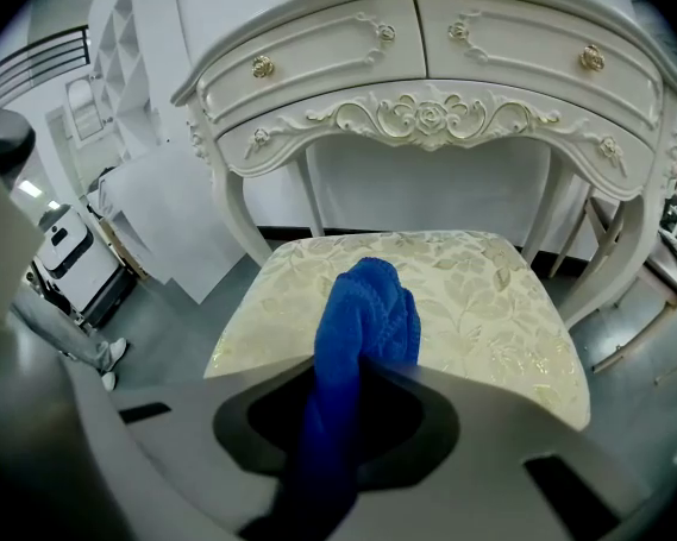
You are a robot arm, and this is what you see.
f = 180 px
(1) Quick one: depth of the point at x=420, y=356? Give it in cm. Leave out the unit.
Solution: 10.9
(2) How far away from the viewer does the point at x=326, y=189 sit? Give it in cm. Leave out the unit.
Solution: 75.1
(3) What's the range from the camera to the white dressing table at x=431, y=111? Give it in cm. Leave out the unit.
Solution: 15.3
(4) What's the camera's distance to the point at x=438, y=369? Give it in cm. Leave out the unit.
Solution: 10.0
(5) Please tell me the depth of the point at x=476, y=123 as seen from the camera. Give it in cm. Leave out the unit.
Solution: 14.3
